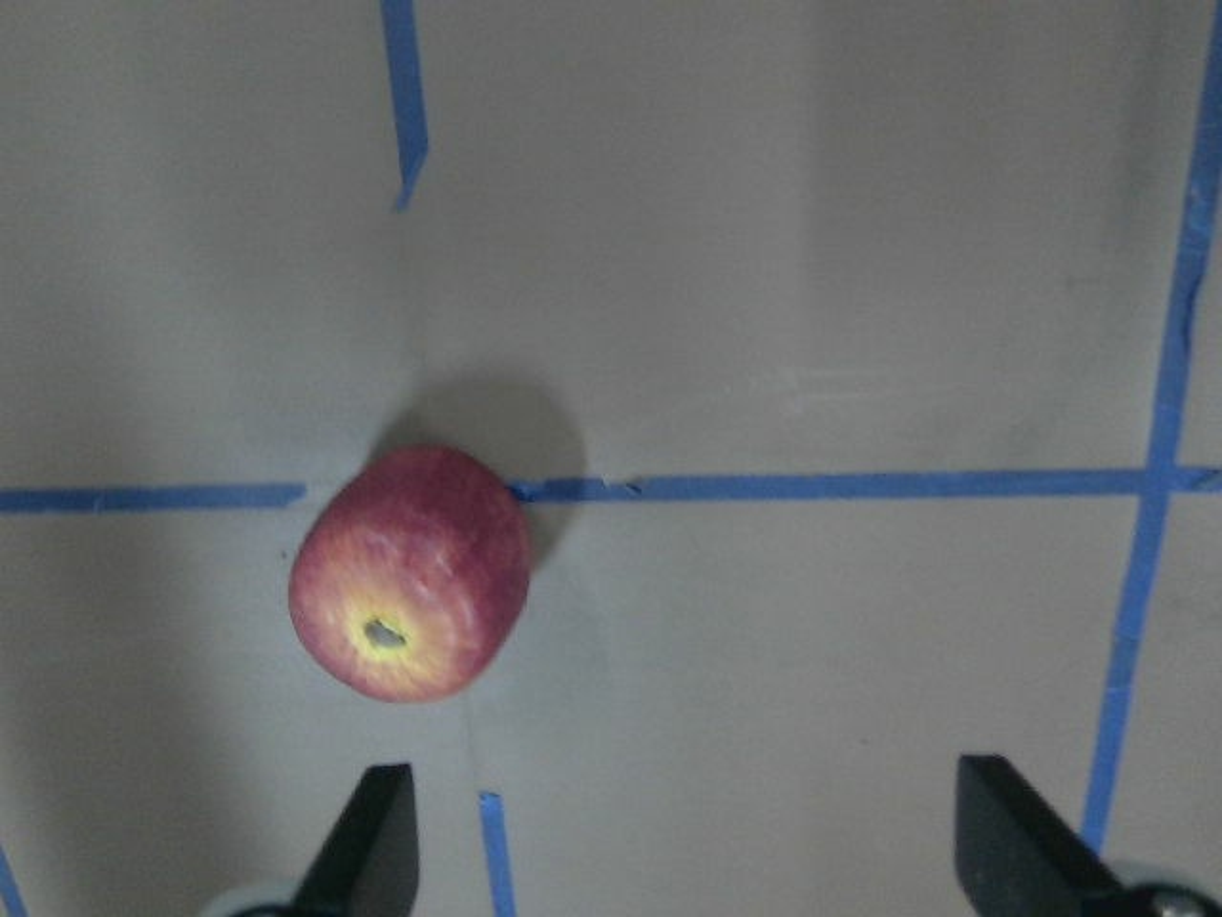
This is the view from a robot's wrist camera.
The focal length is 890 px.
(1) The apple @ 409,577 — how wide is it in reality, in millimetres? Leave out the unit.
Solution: 69
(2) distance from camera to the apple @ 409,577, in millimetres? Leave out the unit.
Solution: 264
